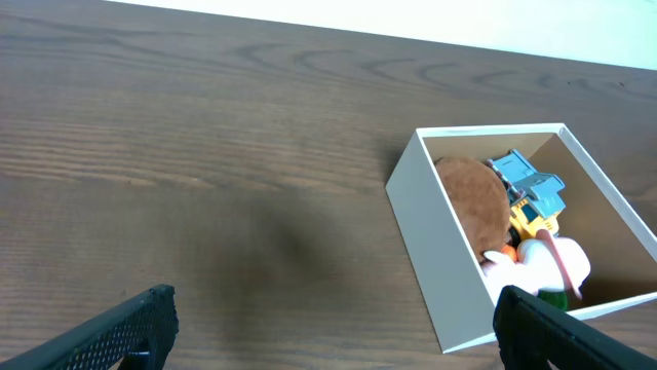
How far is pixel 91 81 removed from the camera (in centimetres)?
42.0

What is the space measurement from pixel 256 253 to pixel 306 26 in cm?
42.0

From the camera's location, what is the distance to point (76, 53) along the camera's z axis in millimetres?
443

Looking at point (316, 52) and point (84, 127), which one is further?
point (316, 52)

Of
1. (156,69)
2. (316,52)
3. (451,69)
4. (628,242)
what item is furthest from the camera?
(451,69)

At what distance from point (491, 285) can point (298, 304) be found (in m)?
0.174

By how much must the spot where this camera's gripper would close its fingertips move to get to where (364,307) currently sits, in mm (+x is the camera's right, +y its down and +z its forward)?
(34, 82, 221)

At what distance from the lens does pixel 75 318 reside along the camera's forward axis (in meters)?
0.270

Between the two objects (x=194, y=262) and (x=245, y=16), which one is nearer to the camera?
(x=194, y=262)

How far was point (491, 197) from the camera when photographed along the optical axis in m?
0.316

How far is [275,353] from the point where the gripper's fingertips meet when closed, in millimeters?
220

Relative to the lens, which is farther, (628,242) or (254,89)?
(254,89)

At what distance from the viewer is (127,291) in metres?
0.289

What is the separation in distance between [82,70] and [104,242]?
259mm

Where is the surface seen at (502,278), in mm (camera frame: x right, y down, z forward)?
(153, 82, 295)

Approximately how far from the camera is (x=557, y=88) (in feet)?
1.961

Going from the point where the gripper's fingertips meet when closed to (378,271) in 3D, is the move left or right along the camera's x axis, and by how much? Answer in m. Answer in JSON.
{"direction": "right", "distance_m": 0.050}

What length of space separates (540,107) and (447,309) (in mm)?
436

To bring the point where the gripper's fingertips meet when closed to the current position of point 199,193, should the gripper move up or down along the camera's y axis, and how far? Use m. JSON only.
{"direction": "up", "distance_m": 0.025}

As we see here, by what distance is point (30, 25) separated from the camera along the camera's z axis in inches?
18.08

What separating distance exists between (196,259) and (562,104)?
624 mm

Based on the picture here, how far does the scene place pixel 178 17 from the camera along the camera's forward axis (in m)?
0.527

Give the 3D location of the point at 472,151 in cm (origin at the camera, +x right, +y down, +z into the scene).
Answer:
(15.6, -3.7, 36.5)

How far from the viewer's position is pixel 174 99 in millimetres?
427

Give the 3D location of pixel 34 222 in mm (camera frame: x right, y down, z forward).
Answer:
(-276, 34, 308)

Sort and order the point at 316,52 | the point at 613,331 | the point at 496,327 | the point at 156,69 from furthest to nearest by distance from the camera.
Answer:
the point at 316,52 → the point at 156,69 → the point at 613,331 → the point at 496,327

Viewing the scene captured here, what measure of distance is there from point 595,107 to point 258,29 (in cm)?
60.2
